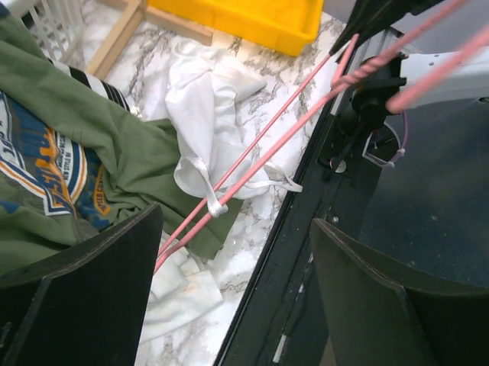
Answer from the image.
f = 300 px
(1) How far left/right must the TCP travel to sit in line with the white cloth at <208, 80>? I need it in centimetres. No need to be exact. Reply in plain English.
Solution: 6 centimeters left to line up with the white cloth at <208, 80>.
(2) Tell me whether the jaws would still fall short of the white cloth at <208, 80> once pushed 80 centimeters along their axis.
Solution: No
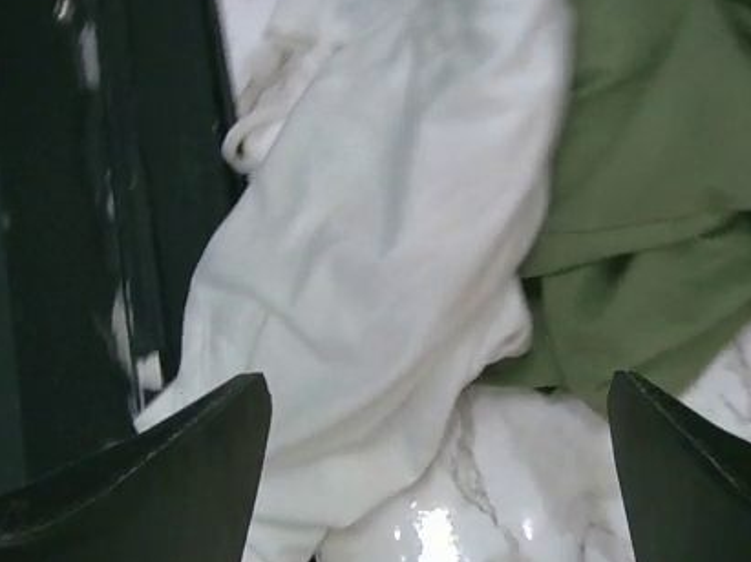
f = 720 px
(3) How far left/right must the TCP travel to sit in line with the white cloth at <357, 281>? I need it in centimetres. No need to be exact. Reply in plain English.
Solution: 4 centimeters left to line up with the white cloth at <357, 281>.
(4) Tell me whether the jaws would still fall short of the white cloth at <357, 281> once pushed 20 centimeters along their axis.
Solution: No
